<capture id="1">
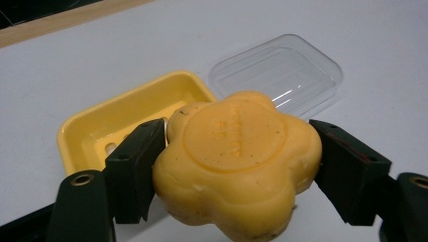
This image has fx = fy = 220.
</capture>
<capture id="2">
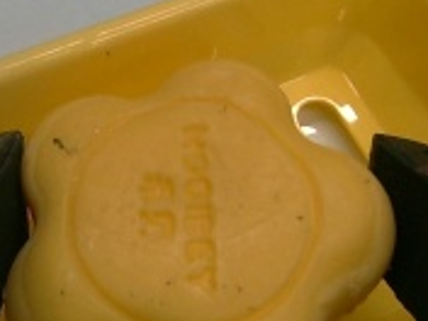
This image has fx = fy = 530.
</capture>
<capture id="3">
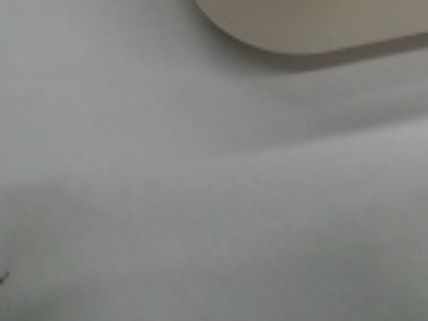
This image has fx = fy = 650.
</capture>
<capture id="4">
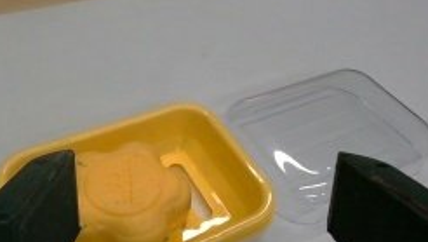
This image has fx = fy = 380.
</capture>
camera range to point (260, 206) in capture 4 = 8 in
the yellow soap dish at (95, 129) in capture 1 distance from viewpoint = 8 in
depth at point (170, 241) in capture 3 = 5 in
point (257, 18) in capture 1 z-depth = 13 in
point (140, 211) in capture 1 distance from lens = 3 in
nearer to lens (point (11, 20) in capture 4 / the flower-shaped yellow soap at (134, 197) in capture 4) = the flower-shaped yellow soap at (134, 197) in capture 4
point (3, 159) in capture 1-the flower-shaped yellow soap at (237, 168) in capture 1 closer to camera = the flower-shaped yellow soap at (237, 168) in capture 1
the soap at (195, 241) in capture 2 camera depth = 3 in
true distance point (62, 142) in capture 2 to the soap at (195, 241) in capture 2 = 1 in
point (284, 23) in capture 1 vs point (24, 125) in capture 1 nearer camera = point (24, 125) in capture 1
